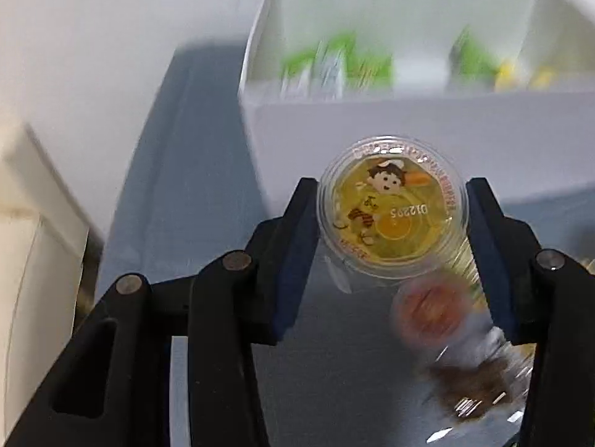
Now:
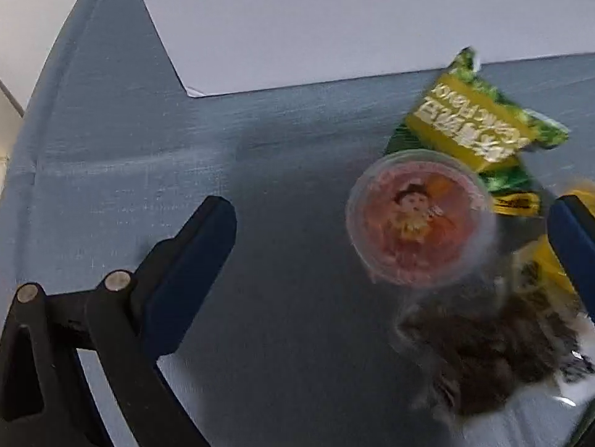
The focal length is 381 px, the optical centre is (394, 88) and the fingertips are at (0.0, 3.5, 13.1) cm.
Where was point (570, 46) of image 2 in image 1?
[542, 186]
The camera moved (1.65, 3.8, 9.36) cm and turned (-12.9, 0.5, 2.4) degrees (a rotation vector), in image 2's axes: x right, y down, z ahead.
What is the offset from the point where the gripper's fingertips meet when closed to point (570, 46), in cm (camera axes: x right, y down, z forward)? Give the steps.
Match in image 1: (542, 186)
Lens distortion: too large to triangulate
Depth ≈ 20.2 cm
Right of the camera ≈ 10.2 cm
Down from the camera ≈ -2.4 cm
Offset = (right, down, depth) - fingertips = (10.2, -2.4, 20.2) - (0.0, 3.5, 13.1) = (10.2, -5.9, 7.1) cm
Is that point where the fingertips would close? no
